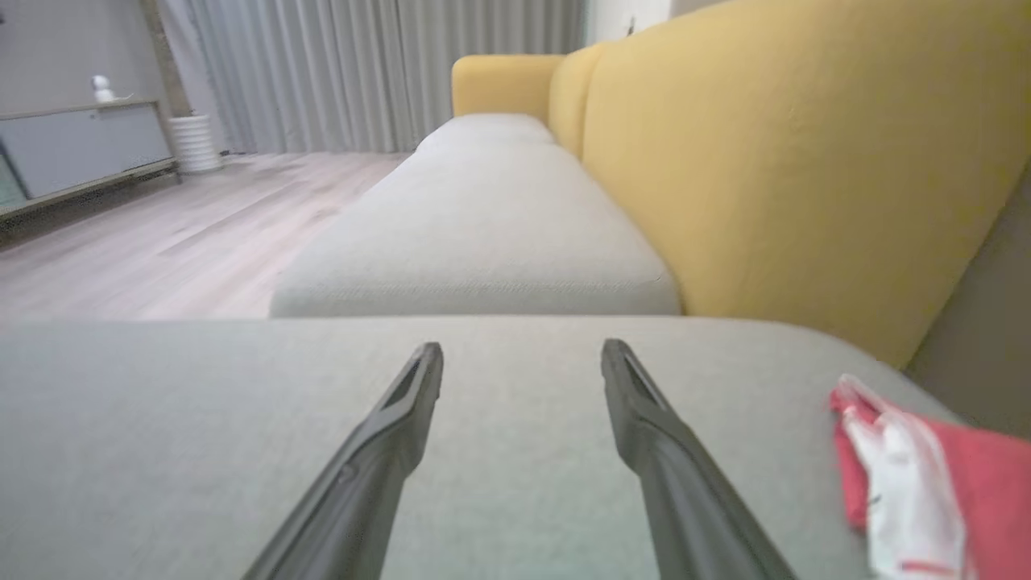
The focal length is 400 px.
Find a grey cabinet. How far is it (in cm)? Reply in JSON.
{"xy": [80, 146], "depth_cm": 180.1}
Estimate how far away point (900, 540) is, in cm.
16.3
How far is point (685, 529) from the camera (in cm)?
6.1
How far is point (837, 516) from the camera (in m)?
0.192
